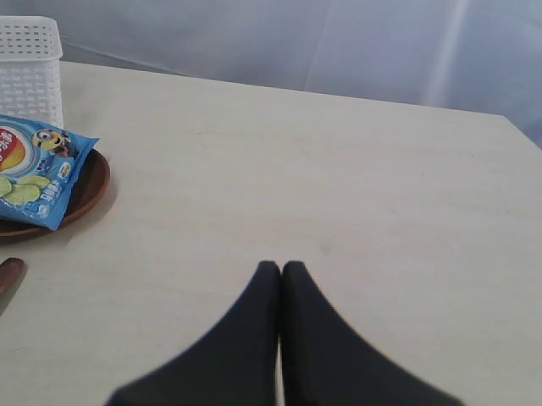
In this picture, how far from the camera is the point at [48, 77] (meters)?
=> 0.434 meters
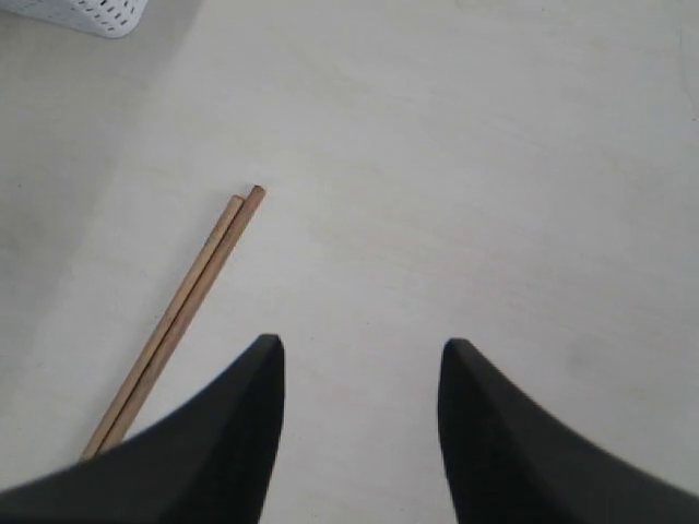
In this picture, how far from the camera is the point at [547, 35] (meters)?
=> 0.299 meters
